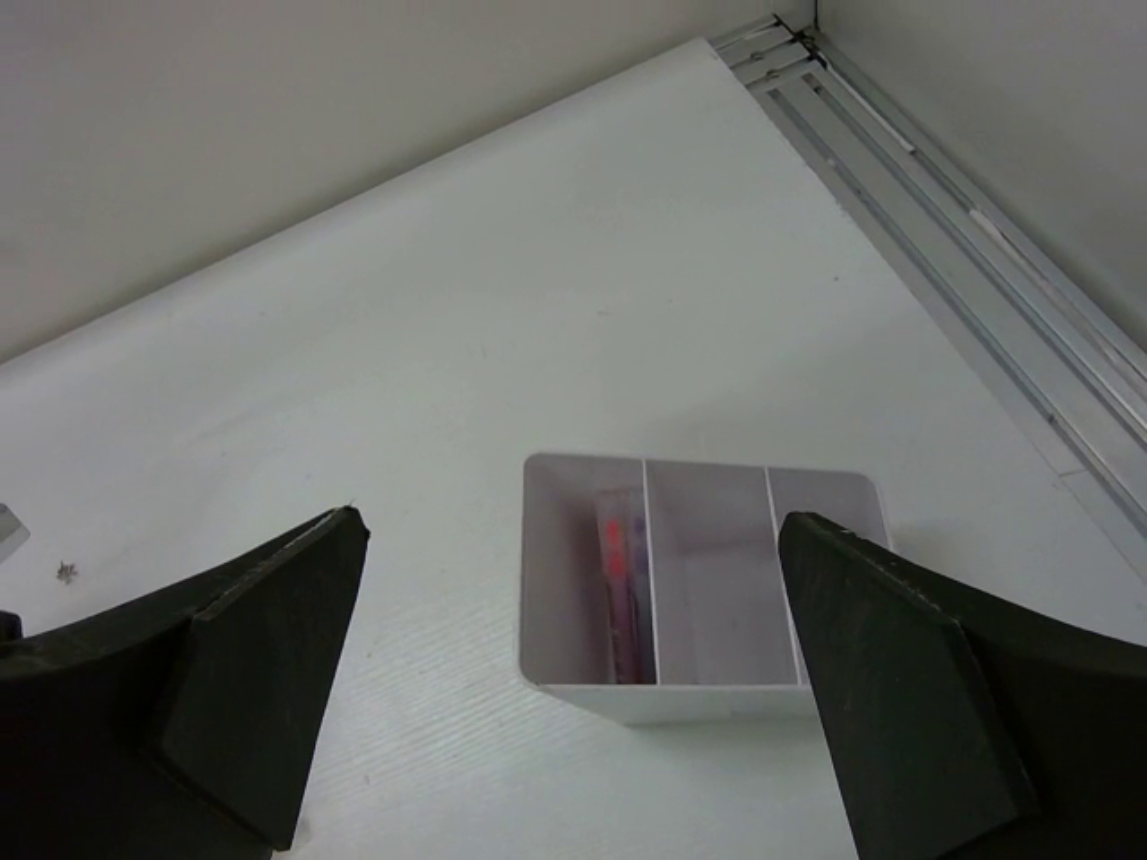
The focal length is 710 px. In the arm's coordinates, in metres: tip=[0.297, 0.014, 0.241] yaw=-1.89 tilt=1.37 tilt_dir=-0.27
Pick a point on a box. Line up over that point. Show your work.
Box: pixel (726, 653)
Spot straight below the gripper: (670, 656)
Gap right in the picture ≈ 0.014 m
Gap up in the picture ≈ 0.021 m
Picture right, in the arm's axes = (cos(yaw), sin(yaw)) = (cos(-1.89), sin(-1.89)) = (-0.314, -0.949)
Picture up, in the arm's axes = (-sin(yaw), cos(yaw)) = (0.949, -0.314)
Move = gap right · picture right + gap up · picture up = 0.014 · (-0.314, -0.949) + 0.021 · (0.949, -0.314) = (0.016, -0.020) m
New position = tip + move = (0.297, 0.014) + (0.016, -0.020) = (0.313, -0.006) m
Distance to move = √(0.016² + (-0.020)²) = 0.026 m
Already lined up (within 0.02 m)? 0.026 ≥ 0.02, so no
